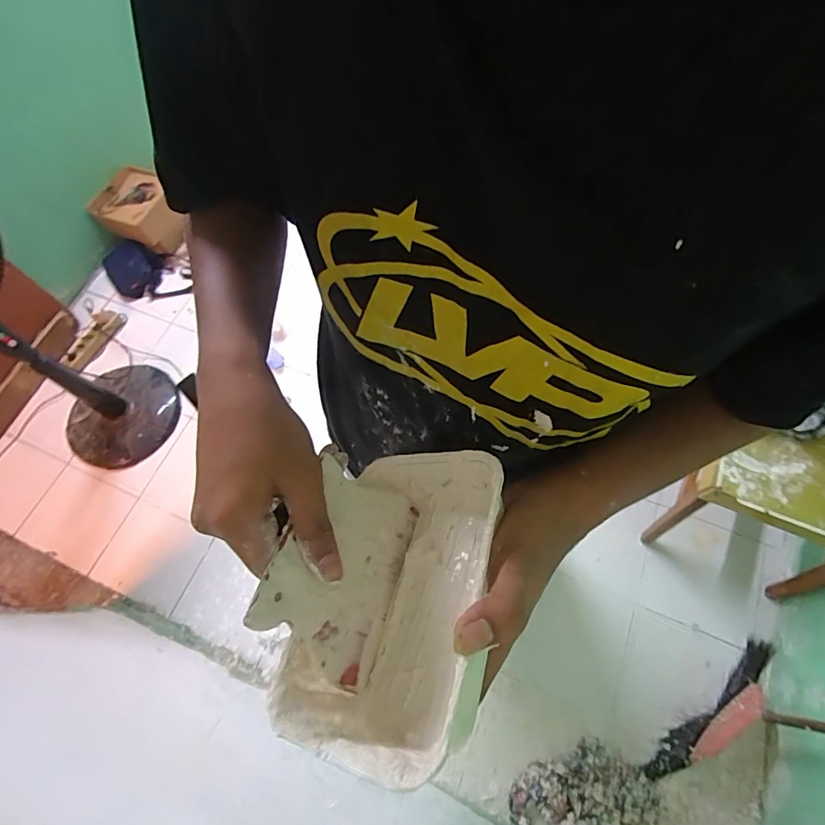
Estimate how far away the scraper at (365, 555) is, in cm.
28.5
